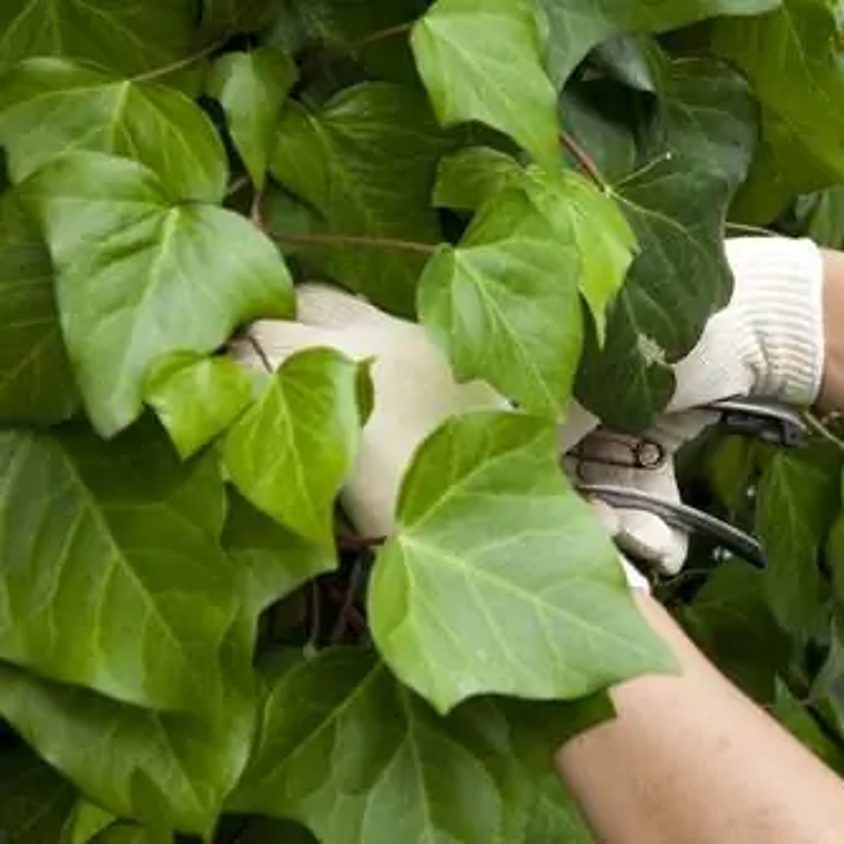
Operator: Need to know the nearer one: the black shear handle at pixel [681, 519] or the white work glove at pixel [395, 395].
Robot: the white work glove
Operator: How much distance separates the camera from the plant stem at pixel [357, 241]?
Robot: 1.39 meters
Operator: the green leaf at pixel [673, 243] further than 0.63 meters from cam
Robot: yes
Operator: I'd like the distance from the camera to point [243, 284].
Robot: 1.32 meters
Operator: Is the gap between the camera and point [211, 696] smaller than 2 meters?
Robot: yes
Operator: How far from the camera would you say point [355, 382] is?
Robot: 1.30 meters
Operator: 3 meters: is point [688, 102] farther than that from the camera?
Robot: no
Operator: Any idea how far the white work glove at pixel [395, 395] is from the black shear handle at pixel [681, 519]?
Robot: 0.29 meters
